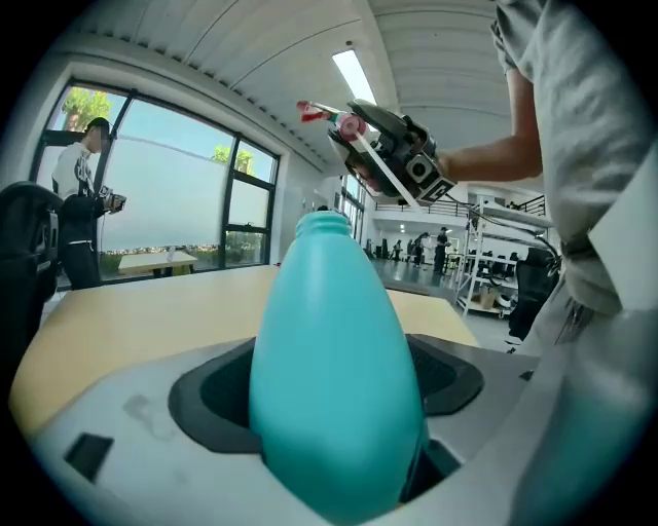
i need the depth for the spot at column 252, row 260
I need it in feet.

8.9 ft

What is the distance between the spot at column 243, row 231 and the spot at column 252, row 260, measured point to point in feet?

1.9 ft

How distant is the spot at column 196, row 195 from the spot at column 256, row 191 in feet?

3.4 ft

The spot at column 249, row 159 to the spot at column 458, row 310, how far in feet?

14.9 ft

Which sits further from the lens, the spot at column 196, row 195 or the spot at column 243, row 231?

The spot at column 243, row 231

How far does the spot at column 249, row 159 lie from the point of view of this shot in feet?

7.1 ft

